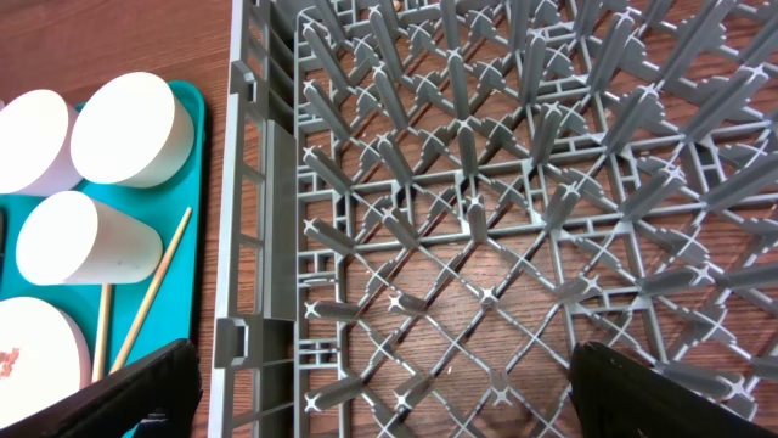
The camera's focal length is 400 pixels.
**if the hand moves 37 cm straight ahead, does it still fall short of the grey dish rack at <488, 183>**
No.

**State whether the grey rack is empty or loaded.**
empty

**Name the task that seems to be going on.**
likely loading items into a dish rack

**How far does the grey dish rack at <488, 183> sit to either side of the jaws (centimeters)?**
7.9 cm right.

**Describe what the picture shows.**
A grey plastic rack with rows of upright prongs sits on a wooden surface beside a teal tray holding white cup-like items and thin wooden sticks, with dark gripper fingers at the bottom edge.

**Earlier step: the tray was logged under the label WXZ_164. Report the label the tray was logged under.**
WXZ_164

